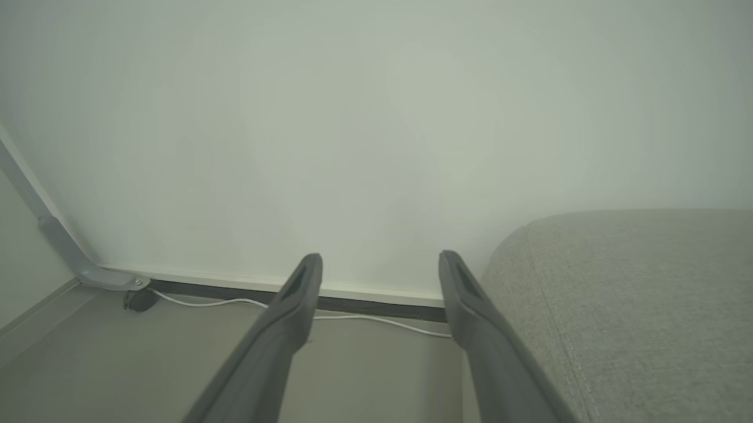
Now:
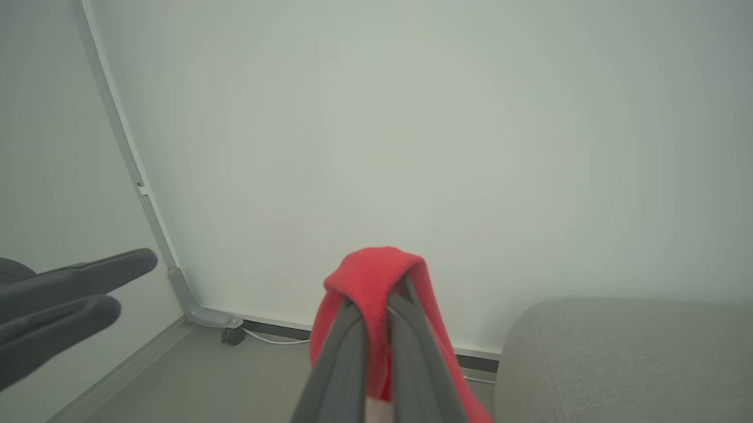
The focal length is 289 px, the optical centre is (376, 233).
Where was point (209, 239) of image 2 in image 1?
[82, 175]
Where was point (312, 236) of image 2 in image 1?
[210, 158]
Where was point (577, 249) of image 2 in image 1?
[575, 153]
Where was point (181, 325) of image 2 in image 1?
[76, 290]
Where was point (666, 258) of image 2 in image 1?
[693, 162]
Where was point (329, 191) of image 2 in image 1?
[219, 83]
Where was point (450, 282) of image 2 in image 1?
[403, 213]
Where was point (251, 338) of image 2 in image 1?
[164, 301]
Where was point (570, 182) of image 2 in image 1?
[574, 41]
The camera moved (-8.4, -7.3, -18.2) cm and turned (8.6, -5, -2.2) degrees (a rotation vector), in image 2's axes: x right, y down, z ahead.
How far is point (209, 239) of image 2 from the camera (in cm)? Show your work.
Same point in image 1: (82, 175)
Lens distortion: too large to triangulate
Estimated depth ≈ 85.4 cm
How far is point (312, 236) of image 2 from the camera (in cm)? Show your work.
Same point in image 1: (210, 158)
Lens distortion: small
With the camera's turn undone = (210, 158) rotated by (-8.6, 5, 2.2) degrees = (248, 200)
Disparity in x = 248 − 312 = -64 px
Pixels from centre = 248 − 376 = -128 px
Depth = (focal length × move right − pixels from centre × move ahead) ÷ disparity = (289 × (-8.4) − (-128) × (-18.2)) ÷ (-64) = (-2427.6 − 2329.6) ÷ (-64) = -4757.2 ÷ (-64) = 74.3 cm
